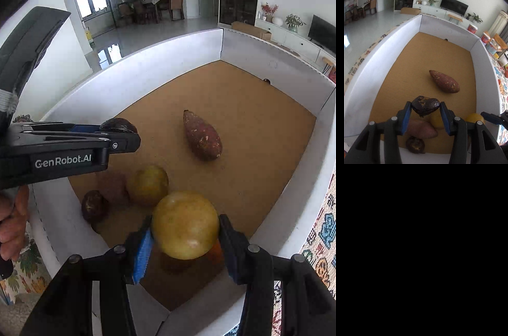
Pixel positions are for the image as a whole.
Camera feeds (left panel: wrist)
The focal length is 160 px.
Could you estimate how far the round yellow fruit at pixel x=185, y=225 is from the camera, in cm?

8.9 cm or so.

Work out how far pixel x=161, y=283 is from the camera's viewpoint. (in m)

About 0.149 m.

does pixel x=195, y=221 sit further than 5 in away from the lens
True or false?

false

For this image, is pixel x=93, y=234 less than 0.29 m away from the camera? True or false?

true

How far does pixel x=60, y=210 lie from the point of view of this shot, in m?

Approximately 0.148 m.

